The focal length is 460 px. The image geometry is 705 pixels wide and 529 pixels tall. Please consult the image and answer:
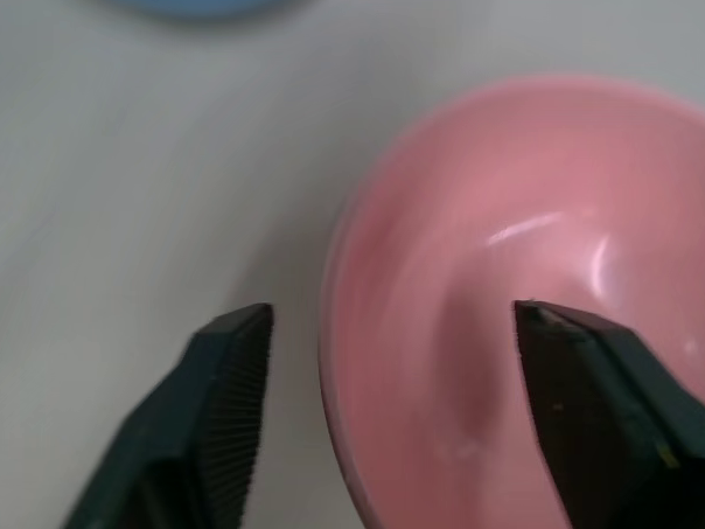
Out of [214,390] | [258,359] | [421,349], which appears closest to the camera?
[214,390]

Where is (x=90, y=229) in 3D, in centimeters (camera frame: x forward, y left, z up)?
(15.6, 8.9, 1.2)

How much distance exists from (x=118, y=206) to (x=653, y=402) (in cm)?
16.1

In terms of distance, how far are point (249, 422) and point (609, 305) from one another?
112mm

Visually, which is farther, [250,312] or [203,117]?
[203,117]

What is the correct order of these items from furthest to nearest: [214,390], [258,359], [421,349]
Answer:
[421,349] → [258,359] → [214,390]

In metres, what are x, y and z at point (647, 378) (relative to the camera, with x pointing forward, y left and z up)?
(0.065, -0.042, -0.016)

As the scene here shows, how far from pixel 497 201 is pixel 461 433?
0.224 ft

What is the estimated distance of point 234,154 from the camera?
16.9 centimetres

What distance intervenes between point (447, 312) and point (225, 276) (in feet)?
0.241

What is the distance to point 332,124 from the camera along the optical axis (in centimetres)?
17.4

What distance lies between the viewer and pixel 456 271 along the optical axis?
0.141m

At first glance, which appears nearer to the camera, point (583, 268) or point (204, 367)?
point (204, 367)

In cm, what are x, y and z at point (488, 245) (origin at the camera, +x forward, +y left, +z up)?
(14.4, -4.3, 0.6)

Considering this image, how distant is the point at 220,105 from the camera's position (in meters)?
0.174

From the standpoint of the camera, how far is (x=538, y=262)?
5.66 inches

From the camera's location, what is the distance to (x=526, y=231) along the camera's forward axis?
0.480ft

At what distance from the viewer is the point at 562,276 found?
14.1cm

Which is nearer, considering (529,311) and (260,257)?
(529,311)

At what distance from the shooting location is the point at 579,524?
7.4 cm

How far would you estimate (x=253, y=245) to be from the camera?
158mm

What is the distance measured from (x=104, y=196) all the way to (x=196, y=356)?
4.49 inches
